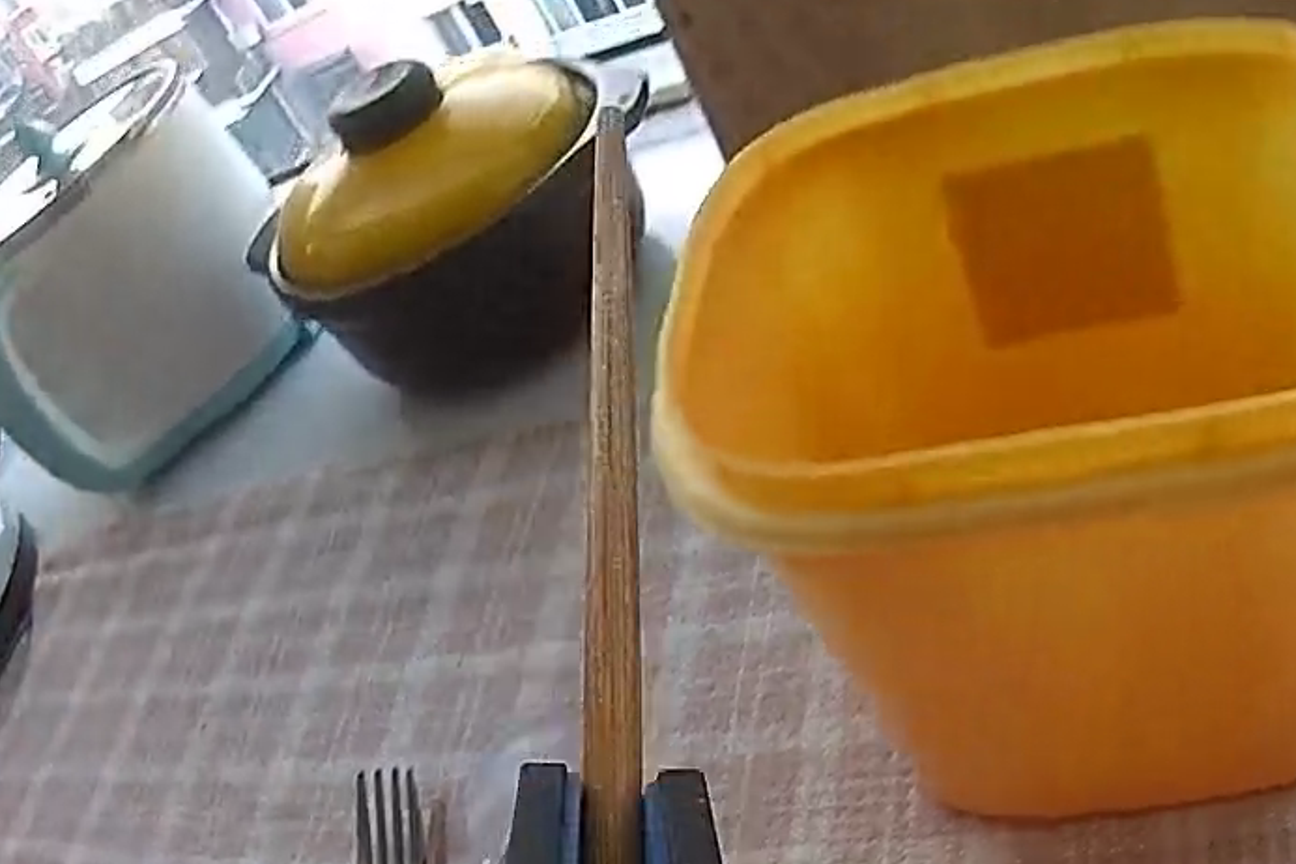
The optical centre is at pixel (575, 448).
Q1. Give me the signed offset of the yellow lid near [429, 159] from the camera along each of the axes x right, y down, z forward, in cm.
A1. (-6.3, -13.1, 43.7)

